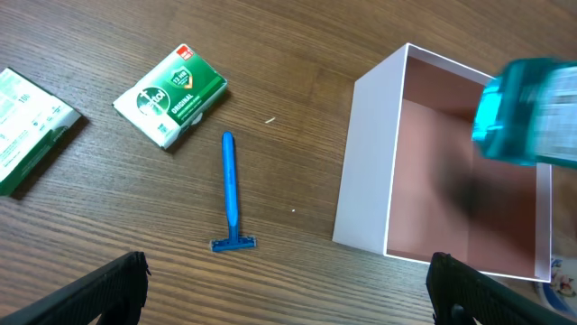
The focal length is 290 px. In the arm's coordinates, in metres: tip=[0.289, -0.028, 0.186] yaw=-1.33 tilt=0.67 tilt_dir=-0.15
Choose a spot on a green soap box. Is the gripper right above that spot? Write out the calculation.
Green soap box: pixel (37, 116)
Spot straight below the gripper: (228, 229)
Error right in the image ~ -0.155 m
Error up in the image ~ 0.087 m
Image right, in the arm's axes = (cos(yaw), sin(yaw)) = (cos(-1.33), sin(-1.33)) = (0.238, -0.971)
Image up, in the arm's axes = (-sin(yaw), cos(yaw)) = (0.971, 0.238)
Move = error right * image right + error up * image up = -0.155 * (0.238, -0.971) + 0.087 * (0.971, 0.238) = (0.048, 0.171) m
Goal = tip + move = (0.289, -0.028) + (0.048, 0.171) = (0.337, 0.143) m
Length of the move = sqrt(0.048**2 + 0.171**2) = 0.178 m
Lined up (within 0.02 m)? 0.178 >= 0.02, so no
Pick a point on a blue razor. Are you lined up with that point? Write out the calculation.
Blue razor: pixel (237, 242)
Spot straight below the gripper: (228, 229)
Error right in the image ~ 0.008 m
Error up in the image ~ -0.012 m
Image right, in the arm's axes = (cos(yaw), sin(yaw)) = (cos(-1.33), sin(-1.33)) = (0.238, -0.971)
Image up, in the arm's axes = (-sin(yaw), cos(yaw)) = (0.971, 0.238)
Move = error right * image right + error up * image up = 0.008 * (0.238, -0.971) + (-0.012) * (0.971, 0.238) = (-0.010, -0.011) m
Goal = tip + move = (0.289, -0.028) + (-0.010, -0.011) = (0.279, -0.039) m
Length of the move = sqrt((-0.010)**2 + (-0.011)**2) = 0.015 m
Lined up (within 0.02 m)? 0.015 < 0.02, so yes
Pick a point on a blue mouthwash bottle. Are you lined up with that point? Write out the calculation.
Blue mouthwash bottle: pixel (526, 118)
Spot straight below the gripper: (228, 229)
Error right in the image ~ 0.173 m
Error up in the image ~ 0.078 m
Image right, in the arm's axes = (cos(yaw), sin(yaw)) = (cos(-1.33), sin(-1.33)) = (0.238, -0.971)
Image up, in the arm's axes = (-sin(yaw), cos(yaw)) = (0.971, 0.238)
Move = error right * image right + error up * image up = 0.173 * (0.238, -0.971) + 0.078 * (0.971, 0.238) = (0.117, -0.149) m
Goal = tip + move = (0.289, -0.028) + (0.117, -0.149) = (0.406, -0.177) m
Length of the move = sqrt(0.117**2 + (-0.149)**2) = 0.189 m
Lined up (within 0.02 m)? 0.189 >= 0.02, so no
